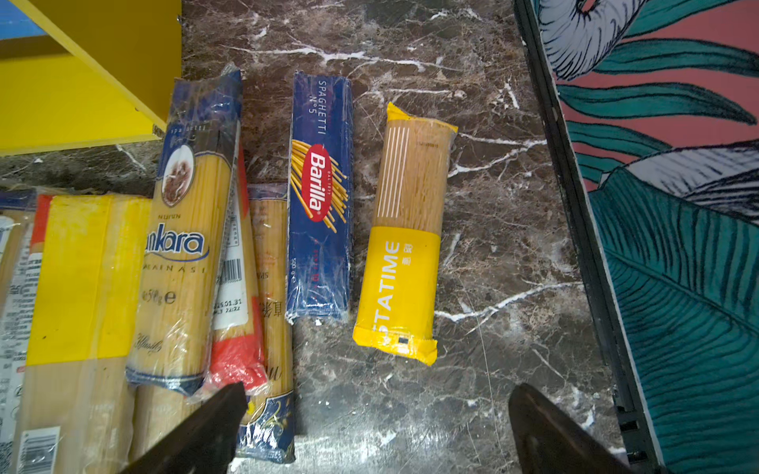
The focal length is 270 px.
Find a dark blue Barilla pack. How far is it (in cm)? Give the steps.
Position in the image: (320, 203)
Endpoints: (318, 316), (324, 75)
Span in pixels = sqrt((324 - 318)^2 + (316 - 75)^2) = 241 px
True span ≈ 26.2 cm
Distance = focal length * true span / span in pixels = 270 * 26.2 / 241 = 29.4 cm
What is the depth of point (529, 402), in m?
0.077
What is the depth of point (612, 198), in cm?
35.4
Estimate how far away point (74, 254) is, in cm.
24.8
